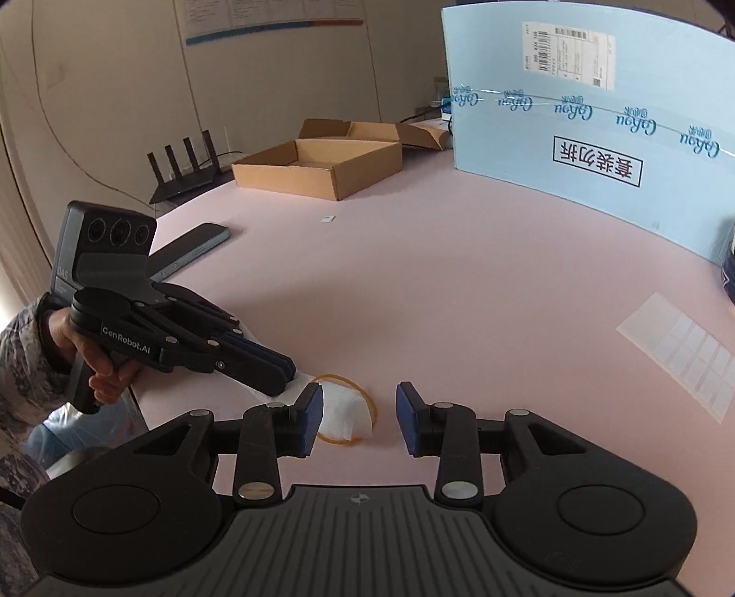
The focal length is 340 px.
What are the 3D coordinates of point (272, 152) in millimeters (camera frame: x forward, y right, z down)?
(640, -190, -298)

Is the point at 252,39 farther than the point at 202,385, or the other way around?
the point at 252,39

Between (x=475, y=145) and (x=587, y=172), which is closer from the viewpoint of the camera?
(x=587, y=172)

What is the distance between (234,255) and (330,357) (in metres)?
0.212

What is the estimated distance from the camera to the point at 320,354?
0.240 meters

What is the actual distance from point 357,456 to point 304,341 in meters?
0.104

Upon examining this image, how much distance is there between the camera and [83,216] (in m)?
0.168

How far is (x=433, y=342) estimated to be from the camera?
0.774 ft

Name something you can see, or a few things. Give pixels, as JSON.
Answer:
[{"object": "folded white shopping bag", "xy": [347, 411]}, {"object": "yellow rubber band", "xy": [367, 401]}]

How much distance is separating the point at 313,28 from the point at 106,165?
1332 millimetres

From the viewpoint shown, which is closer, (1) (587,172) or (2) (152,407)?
(2) (152,407)

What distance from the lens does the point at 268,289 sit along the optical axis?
31.2 centimetres

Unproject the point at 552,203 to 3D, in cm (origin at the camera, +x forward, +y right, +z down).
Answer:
(40.1, 24.7, -12.7)

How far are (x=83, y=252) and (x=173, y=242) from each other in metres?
0.251

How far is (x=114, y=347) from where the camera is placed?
0.520 ft

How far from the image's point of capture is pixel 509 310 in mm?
251

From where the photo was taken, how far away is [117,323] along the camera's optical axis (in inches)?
6.17

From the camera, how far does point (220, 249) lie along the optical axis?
1.303 feet
